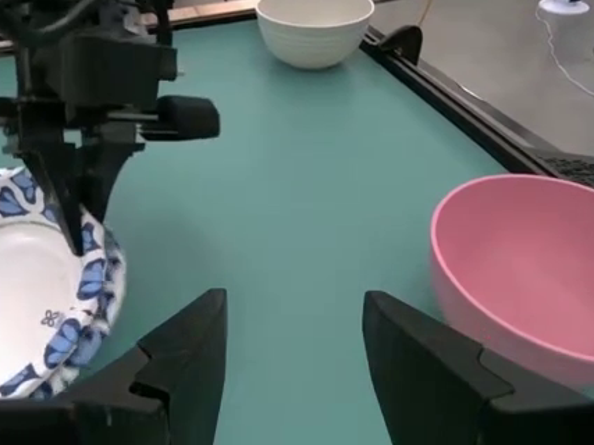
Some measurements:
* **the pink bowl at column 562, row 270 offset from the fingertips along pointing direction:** 0.195 m
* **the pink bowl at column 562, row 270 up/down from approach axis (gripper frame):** down 0.080 m
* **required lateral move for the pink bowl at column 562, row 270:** right
